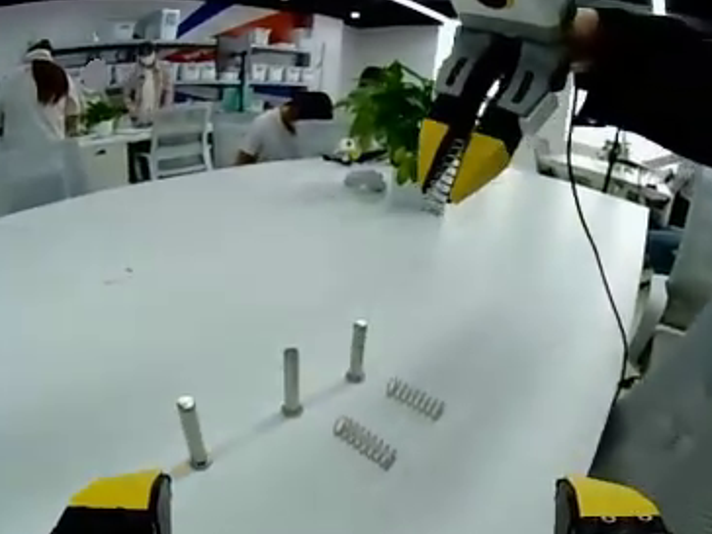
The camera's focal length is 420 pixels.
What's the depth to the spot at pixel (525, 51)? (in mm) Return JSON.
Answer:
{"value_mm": 230}
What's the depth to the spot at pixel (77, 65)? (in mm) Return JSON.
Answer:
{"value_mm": 3893}
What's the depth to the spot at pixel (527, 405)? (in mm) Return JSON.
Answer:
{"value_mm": 335}
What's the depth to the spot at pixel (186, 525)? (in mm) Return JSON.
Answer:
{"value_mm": 204}
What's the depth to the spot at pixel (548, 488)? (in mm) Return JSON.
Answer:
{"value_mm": 246}
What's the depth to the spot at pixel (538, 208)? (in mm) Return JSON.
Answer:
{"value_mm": 1126}
